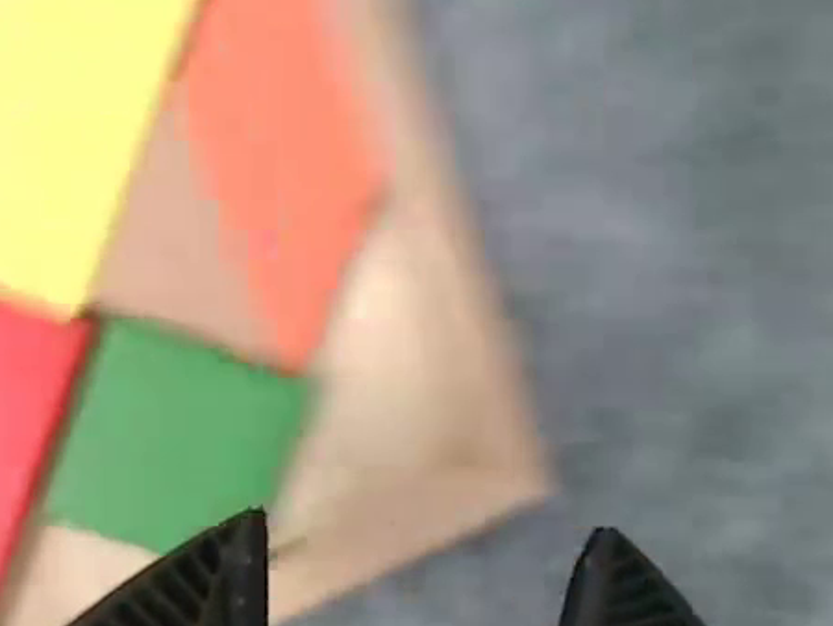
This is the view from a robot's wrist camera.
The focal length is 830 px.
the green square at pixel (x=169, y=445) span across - 3.7 cm
